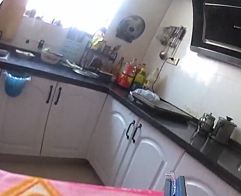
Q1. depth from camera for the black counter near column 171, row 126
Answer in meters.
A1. 1.07

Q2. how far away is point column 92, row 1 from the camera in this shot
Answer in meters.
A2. 1.84

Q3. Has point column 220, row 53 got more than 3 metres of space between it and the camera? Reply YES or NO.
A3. NO.

